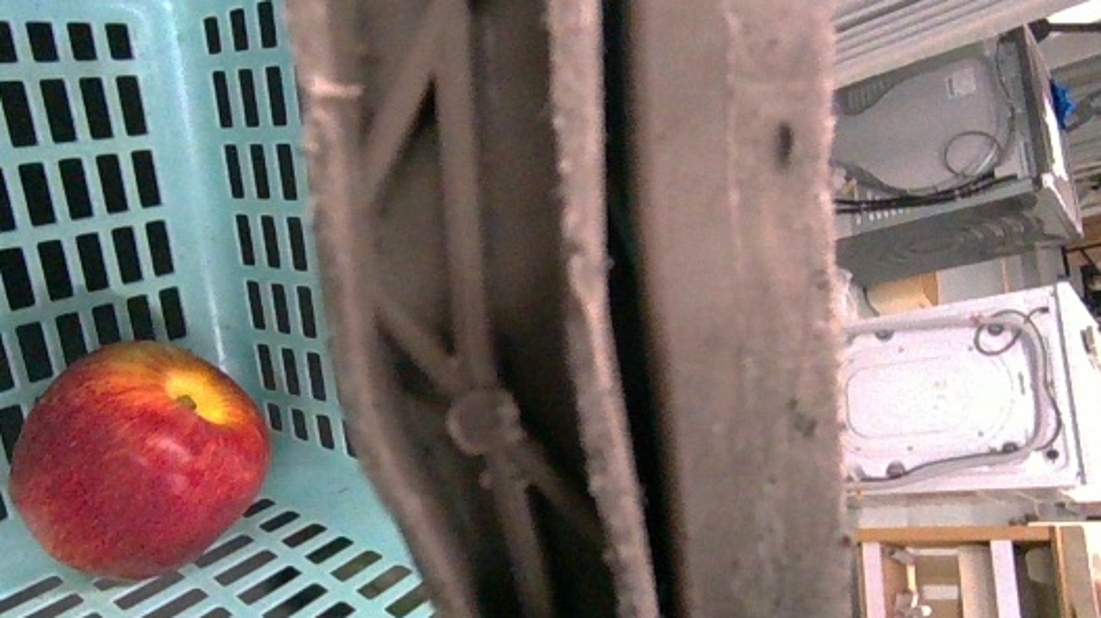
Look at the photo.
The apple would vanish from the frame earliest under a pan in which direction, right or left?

right

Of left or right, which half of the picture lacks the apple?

right

